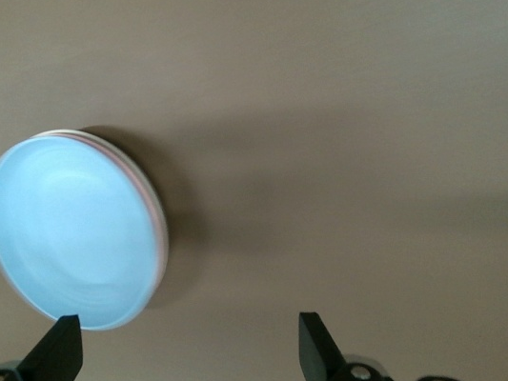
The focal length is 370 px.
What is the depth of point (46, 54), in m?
0.357
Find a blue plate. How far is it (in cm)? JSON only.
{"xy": [75, 228], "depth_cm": 36.7}
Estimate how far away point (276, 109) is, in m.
0.301
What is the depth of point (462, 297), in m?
0.291
